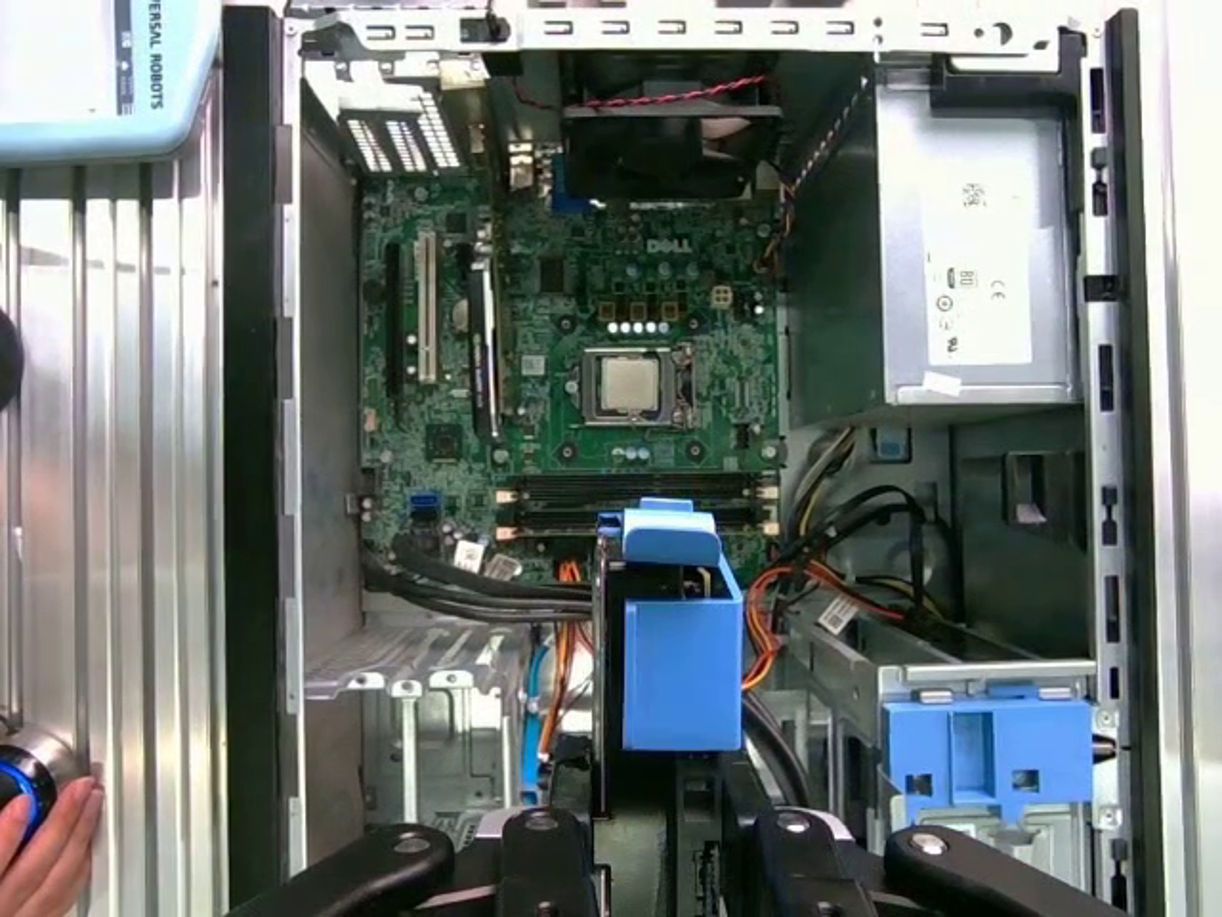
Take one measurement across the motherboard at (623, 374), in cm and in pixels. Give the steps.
True size ≈ 24.2 cm
Edges: (364, 377), (778, 373)
Size in pixels = sqrt((778 - 364)^2 + (377 - 373)^2) = 414 px
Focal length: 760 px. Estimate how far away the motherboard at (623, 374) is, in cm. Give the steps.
Depth = focal length * true size / size in pixels = 760 * 24.2 / 414 = 44.4 cm
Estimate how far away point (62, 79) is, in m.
0.420
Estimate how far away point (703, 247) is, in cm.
44.4
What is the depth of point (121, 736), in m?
0.449
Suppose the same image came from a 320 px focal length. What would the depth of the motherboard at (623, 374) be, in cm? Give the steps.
Depth = focal length * true size / size in pixels = 320 * 24.2 / 414 = 18.7 cm
